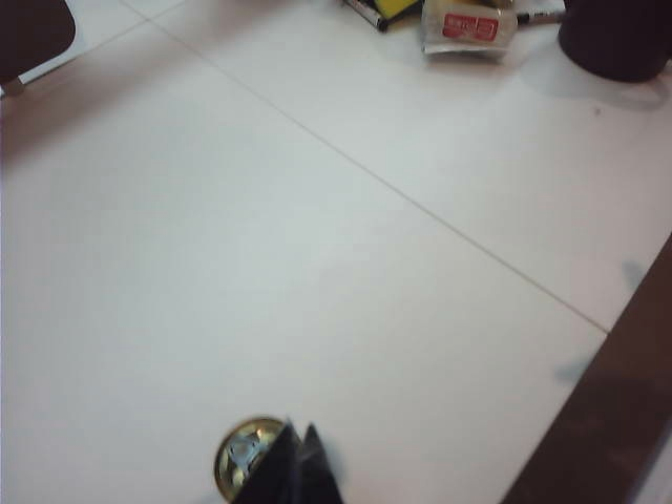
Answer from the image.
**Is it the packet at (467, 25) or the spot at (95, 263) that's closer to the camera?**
The spot at (95, 263)

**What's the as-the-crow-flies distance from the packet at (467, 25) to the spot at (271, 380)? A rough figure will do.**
About 500 mm

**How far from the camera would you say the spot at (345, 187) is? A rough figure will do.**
About 536 mm

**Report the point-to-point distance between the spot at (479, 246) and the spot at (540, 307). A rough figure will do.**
About 85 mm

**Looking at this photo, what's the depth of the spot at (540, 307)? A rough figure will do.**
About 466 mm

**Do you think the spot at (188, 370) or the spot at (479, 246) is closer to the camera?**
The spot at (188, 370)

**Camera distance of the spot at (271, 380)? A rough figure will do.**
About 420 mm

